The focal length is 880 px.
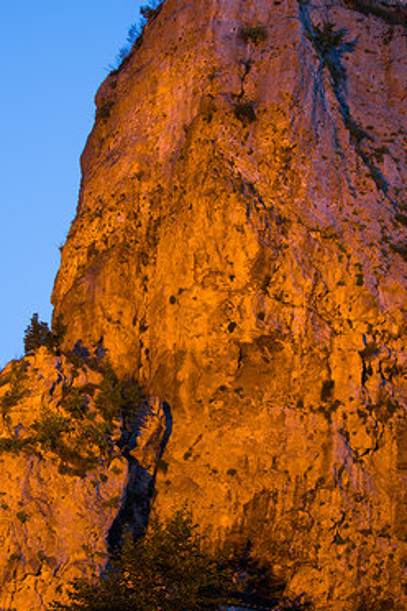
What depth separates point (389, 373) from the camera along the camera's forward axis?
4057 centimetres

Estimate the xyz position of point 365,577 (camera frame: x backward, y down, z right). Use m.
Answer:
(-36.20, 11.38, 6.78)

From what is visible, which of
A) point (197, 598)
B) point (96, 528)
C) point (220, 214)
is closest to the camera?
point (197, 598)

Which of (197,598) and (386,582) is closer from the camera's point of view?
(197,598)

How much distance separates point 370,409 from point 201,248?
10.9m

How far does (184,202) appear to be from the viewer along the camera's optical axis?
44.2 metres

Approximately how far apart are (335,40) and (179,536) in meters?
32.4

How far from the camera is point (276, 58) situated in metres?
48.0

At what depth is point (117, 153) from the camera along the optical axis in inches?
1985

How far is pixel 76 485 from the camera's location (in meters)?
35.0

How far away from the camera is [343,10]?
55323 millimetres

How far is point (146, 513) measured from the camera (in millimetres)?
37822

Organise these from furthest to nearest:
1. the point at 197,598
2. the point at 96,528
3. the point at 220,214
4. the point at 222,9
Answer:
the point at 222,9 → the point at 220,214 → the point at 96,528 → the point at 197,598

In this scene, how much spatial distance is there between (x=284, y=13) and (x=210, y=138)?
35.6 feet

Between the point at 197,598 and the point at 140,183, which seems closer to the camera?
the point at 197,598

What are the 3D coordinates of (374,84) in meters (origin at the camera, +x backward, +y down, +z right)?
(-52.49, -12.72, 9.96)

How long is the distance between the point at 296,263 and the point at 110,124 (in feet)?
60.0

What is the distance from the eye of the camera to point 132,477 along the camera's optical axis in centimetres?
3796

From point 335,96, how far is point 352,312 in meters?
14.6

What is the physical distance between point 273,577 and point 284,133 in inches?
865

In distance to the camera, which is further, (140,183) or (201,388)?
(140,183)

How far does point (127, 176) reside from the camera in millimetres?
48363

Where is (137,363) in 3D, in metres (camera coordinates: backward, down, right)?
(-43.13, 2.87, -3.24)
